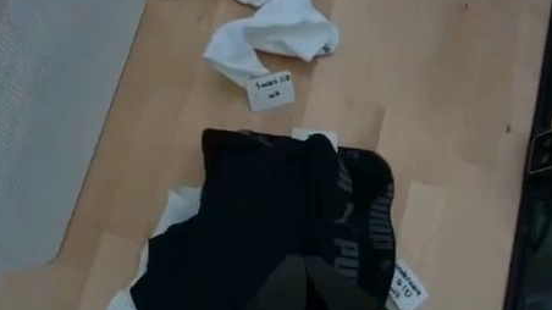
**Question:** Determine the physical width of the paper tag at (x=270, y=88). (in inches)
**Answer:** Around 1.3 inches.

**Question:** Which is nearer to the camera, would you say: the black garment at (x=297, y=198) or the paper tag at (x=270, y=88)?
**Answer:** The black garment.

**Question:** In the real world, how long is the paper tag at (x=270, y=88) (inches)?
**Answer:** Around 2.0 inches.

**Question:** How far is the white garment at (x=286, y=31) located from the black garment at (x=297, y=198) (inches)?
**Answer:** Around 7.3 inches.

